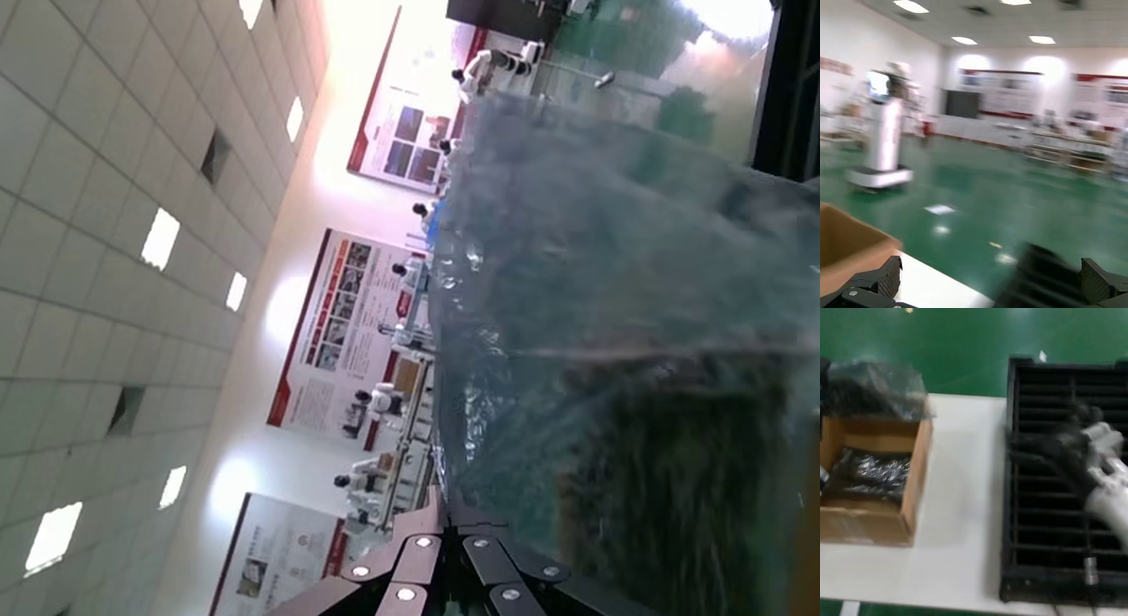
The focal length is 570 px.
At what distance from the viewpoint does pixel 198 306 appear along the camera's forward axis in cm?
669.6

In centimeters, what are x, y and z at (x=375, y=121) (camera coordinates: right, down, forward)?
(-50.1, -271.4, 822.0)

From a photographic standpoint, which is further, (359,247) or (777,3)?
(359,247)

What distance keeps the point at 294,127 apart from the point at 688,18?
18.396ft

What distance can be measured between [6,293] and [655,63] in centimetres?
464.8

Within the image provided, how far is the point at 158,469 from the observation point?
6.885m

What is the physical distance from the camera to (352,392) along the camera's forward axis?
7874 millimetres

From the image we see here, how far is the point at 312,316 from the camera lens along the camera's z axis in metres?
8.050

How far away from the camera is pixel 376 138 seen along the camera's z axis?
322.83 inches

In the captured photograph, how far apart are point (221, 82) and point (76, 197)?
7.021 ft

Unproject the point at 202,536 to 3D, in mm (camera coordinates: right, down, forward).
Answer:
(-2859, 3140, 7886)

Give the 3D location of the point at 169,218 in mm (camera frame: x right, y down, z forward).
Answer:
(-2296, -855, 5427)

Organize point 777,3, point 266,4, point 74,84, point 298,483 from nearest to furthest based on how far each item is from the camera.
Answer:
point 777,3 < point 74,84 < point 266,4 < point 298,483

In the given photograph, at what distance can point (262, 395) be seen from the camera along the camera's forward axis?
317.29 inches

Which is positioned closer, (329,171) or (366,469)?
(366,469)

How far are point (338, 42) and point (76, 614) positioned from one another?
7.928 meters

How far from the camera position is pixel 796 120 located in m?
0.554

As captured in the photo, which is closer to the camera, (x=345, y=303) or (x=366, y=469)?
(x=366, y=469)

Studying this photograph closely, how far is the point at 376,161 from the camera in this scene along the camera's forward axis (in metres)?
8.174

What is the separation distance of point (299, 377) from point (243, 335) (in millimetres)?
1043

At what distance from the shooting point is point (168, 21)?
4.439 m

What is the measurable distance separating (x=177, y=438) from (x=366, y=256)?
3.413 meters

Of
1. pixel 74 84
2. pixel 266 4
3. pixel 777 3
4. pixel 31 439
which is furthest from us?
pixel 266 4
